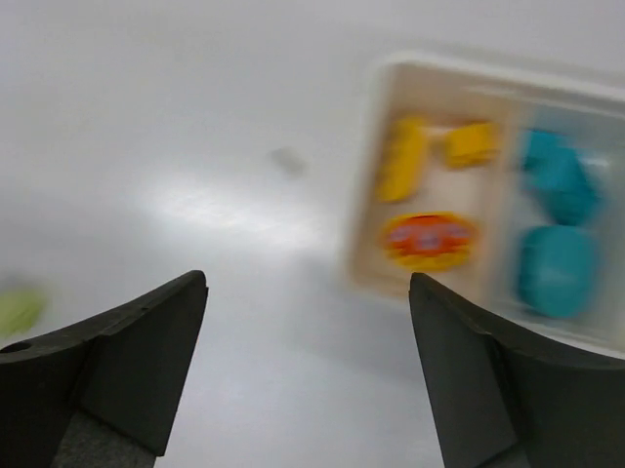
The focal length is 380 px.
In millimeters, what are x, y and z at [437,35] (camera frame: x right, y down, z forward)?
(92, -155, 301)

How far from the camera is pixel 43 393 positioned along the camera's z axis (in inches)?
2.52

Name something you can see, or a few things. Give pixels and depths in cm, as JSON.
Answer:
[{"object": "white tray", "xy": [449, 65], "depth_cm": 20.9}]

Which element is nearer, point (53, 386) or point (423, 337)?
point (53, 386)

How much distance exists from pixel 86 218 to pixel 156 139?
91 millimetres

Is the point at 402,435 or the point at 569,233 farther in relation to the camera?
the point at 402,435

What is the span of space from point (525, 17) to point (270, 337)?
1.061 ft

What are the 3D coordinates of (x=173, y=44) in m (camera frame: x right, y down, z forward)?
(-0.125, -0.158, 0.320)

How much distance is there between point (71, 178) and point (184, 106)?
0.381 feet

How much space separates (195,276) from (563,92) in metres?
0.212

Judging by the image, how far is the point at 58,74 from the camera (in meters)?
0.329

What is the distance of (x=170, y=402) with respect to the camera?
0.117 metres

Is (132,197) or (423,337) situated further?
(132,197)

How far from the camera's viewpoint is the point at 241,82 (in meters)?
0.314

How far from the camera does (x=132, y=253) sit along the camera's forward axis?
12.59 inches

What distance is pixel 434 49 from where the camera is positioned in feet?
0.988

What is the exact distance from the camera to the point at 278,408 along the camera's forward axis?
0.307m

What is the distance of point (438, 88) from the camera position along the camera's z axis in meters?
0.234
